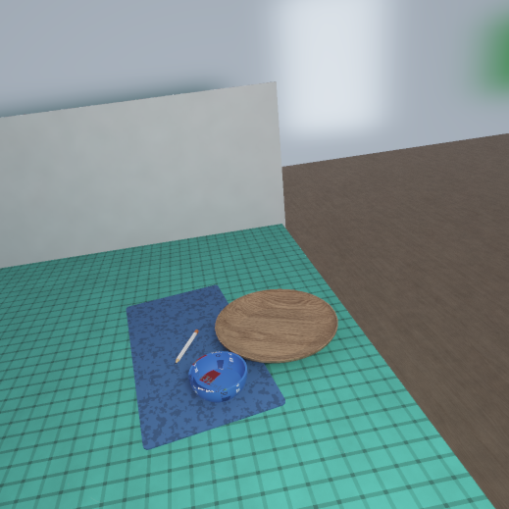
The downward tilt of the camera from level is 25°.
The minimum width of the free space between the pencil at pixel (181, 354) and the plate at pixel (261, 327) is 4.2 cm.
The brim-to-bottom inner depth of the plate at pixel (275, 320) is 2.4 cm.
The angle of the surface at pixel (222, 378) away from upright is 90°.
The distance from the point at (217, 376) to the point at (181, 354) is 9.5 cm.
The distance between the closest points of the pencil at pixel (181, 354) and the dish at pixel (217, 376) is 5.9 cm.
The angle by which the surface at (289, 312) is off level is 2°.
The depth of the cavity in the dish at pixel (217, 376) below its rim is 2.8 cm.
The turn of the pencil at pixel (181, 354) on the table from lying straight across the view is 74°.
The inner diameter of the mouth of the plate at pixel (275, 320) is 23.6 cm.
